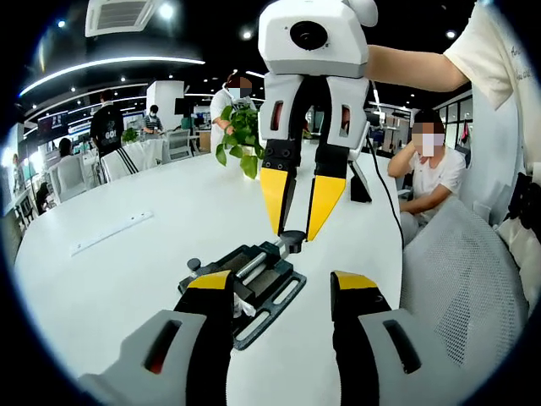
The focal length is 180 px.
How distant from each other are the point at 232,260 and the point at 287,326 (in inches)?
5.22

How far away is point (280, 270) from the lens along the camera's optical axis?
9.74 inches

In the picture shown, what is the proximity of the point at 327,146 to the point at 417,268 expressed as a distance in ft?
0.987

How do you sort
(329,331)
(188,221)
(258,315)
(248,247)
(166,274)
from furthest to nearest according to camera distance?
(188,221)
(248,247)
(166,274)
(258,315)
(329,331)

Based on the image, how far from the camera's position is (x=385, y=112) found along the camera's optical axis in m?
4.515

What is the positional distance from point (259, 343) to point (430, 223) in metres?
0.369

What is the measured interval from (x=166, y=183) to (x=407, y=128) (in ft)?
18.903

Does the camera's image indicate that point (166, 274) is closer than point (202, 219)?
Yes

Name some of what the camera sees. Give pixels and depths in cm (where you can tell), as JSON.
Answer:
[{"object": "mesh chair", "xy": [474, 278]}, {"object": "potted plant", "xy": [242, 139], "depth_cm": 60.5}]

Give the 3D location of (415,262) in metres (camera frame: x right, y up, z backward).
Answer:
(0.262, -0.126, -0.248)

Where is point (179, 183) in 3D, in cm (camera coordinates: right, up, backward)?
(-39.4, 5.1, -63.7)

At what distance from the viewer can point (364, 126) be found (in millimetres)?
109

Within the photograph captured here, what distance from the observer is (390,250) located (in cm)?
30.9

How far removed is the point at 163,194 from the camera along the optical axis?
1.772ft

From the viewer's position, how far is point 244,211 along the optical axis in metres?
0.460

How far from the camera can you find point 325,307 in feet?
0.677

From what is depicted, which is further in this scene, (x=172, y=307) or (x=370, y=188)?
(x=370, y=188)

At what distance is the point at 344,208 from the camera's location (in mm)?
487
